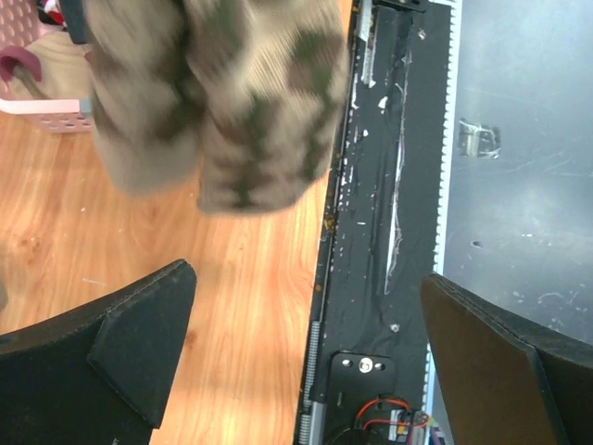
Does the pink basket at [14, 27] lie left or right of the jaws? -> left
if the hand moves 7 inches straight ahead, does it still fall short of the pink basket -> yes
